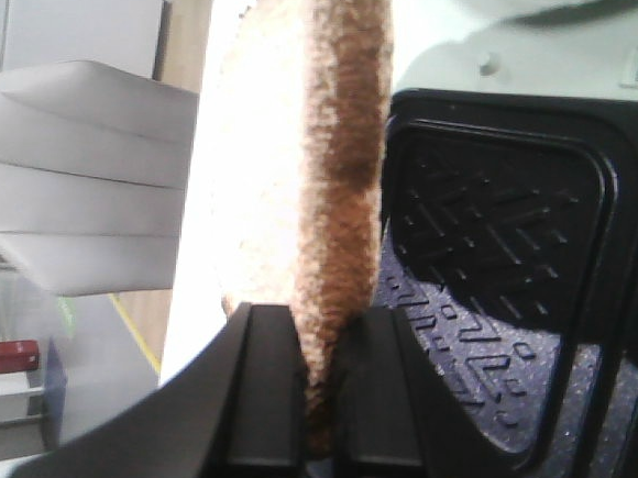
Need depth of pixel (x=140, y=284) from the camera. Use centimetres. Pixel (x=140, y=284) sits about 121.1 centimetres away.
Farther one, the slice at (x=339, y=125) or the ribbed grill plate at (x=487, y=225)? I'd go with the ribbed grill plate.
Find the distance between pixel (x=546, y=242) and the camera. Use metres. Around 0.172 metres.
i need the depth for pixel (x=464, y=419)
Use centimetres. About 8.1 centimetres from the camera.
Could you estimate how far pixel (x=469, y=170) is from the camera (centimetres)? Roughly 19.7 centimetres from the viewpoint.
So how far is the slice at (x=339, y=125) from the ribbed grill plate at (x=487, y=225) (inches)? They're about 4.4 inches apart.
